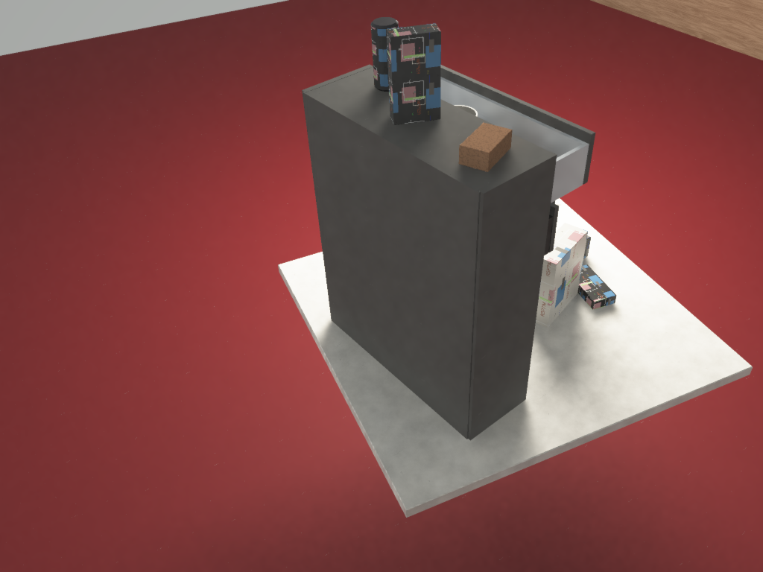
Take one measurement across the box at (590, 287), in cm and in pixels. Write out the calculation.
Physical size ≈ 10.6 cm
Edge pixels: (580, 276), (607, 305)
Apparent size = √((607 - 580)² + (305 - 276)²) = 40 px
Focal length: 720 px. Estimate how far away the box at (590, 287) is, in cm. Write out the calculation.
Depth = focal length · physical size / apparent size = 720 · 10.6 / 40 = 190.8 cm
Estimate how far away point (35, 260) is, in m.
3.35
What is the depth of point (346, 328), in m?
1.83
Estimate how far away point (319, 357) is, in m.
2.79
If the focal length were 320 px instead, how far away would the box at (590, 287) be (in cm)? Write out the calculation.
Depth = focal length · physical size / apparent size = 320 · 10.6 / 40 = 84.8 cm
